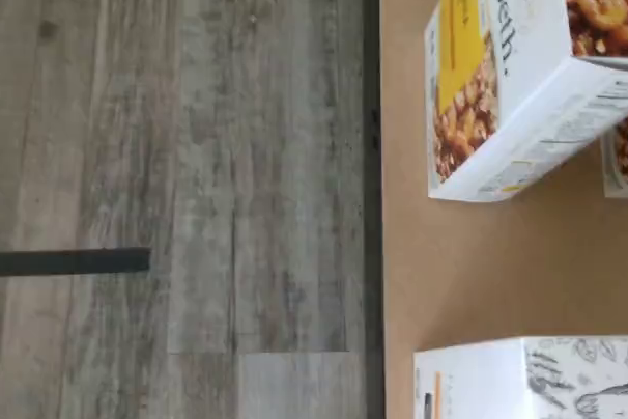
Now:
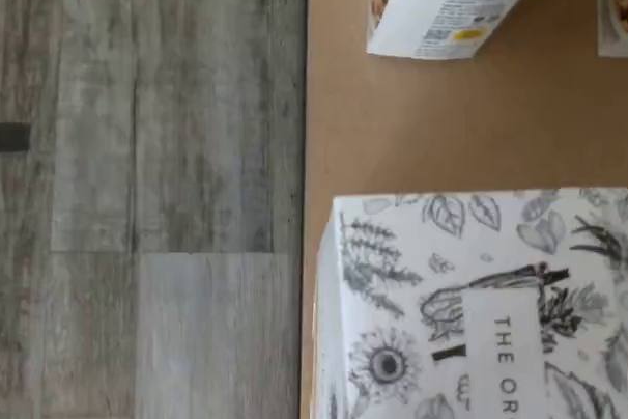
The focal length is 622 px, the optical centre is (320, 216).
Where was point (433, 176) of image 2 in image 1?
[484, 293]
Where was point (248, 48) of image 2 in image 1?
[322, 185]
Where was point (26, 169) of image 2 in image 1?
[147, 285]
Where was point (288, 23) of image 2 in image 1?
[353, 165]
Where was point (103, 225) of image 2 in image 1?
[208, 330]
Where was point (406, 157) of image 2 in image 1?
[463, 277]
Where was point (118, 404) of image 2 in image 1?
out of view
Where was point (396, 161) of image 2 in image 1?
[455, 280]
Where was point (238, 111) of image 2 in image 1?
[315, 235]
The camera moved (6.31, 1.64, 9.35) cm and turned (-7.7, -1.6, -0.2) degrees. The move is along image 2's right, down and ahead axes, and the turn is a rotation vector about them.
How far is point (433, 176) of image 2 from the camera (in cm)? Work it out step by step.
Same point in image 1: (484, 293)
Lens distortion: small
Without the rotation = (484, 293) rotated by (7.7, 1.6, 0.2) degrees = (501, 210)
Disparity in x = 501 - 433 = 68 px
Pixels from centre = 501 - 320 = 181 px
Depth = (focal length · move right - pixels from centre · move ahead) / disparity = (622 · 6.31 - 181 · 9.35) / 68 = (3924.82 - 1692.35) / 68 = 2232.47 / 68 = 32.8 cm
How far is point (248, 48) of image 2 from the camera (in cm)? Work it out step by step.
Same point in image 1: (322, 185)
Lens distortion: small
Without the rotation = (322, 185) rotated by (7.7, 1.6, 0.2) degrees = (340, 100)
Disparity in x = 340 - 248 = 92 px
Pixels from centre = 340 - 320 = 20 px
Depth = (focal length · move right - pixels from centre · move ahead) / disparity = (622 · 6.31 - 20 · 9.35) / 92 = (3924.82 - 187) / 92 = 3737.82 / 92 = 40.6 cm
